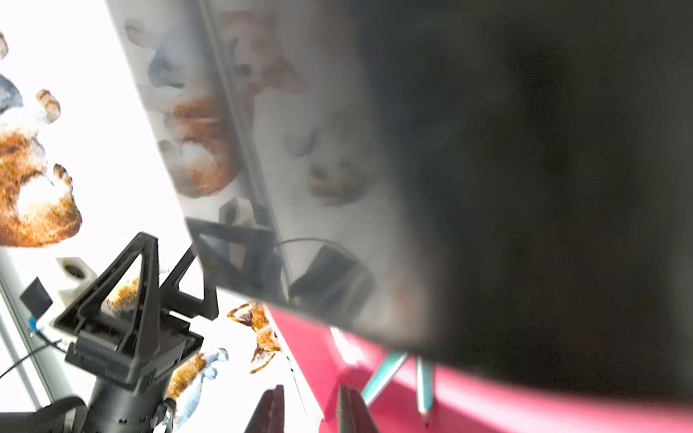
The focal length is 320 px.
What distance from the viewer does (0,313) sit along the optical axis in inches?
16.47

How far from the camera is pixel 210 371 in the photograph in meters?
0.612

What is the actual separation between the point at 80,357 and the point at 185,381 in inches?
18.71

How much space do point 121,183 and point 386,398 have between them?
0.562 m

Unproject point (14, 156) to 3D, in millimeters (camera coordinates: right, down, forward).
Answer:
(-498, -84, 426)

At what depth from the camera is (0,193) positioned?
0.418m

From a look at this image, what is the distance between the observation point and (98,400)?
8.20 inches

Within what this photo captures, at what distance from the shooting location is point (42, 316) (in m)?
0.198

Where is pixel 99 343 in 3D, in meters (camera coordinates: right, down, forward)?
(-0.153, 0.074, 0.180)

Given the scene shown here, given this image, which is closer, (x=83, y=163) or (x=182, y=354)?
(x=182, y=354)

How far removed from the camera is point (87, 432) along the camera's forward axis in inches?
8.24

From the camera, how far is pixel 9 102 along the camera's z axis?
0.421 m

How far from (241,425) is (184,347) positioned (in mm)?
517

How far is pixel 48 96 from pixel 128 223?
21.5cm

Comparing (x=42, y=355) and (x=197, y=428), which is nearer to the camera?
(x=42, y=355)

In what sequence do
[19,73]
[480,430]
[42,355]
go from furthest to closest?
[42,355] > [19,73] > [480,430]

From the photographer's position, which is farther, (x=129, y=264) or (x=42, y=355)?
(x=42, y=355)

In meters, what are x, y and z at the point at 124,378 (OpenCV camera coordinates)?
(-0.143, 0.097, 0.188)

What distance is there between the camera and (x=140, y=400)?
0.695 feet

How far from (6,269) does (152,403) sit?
429 mm

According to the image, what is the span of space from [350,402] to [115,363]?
0.187 meters

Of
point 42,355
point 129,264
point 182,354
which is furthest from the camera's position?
point 42,355

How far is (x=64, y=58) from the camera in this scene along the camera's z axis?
45.5cm
